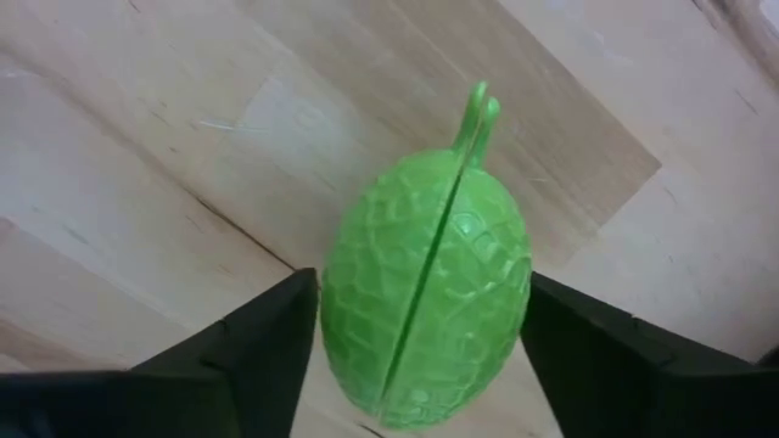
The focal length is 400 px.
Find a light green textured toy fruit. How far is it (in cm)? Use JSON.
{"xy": [427, 292], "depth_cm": 7.5}
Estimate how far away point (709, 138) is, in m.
0.113
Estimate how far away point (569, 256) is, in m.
0.123
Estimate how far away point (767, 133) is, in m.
0.113
